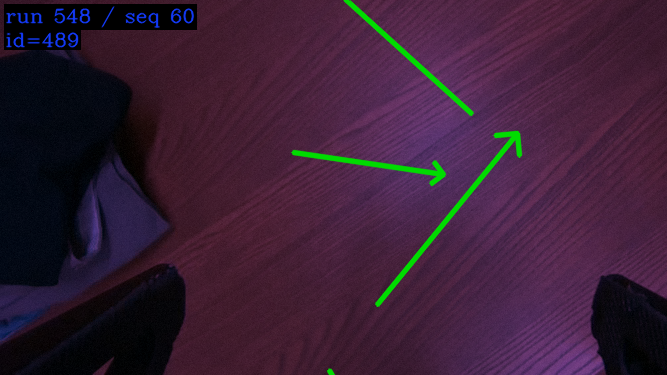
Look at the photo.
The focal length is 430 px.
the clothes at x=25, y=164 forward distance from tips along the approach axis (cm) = 25
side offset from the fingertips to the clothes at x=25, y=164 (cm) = left: 32
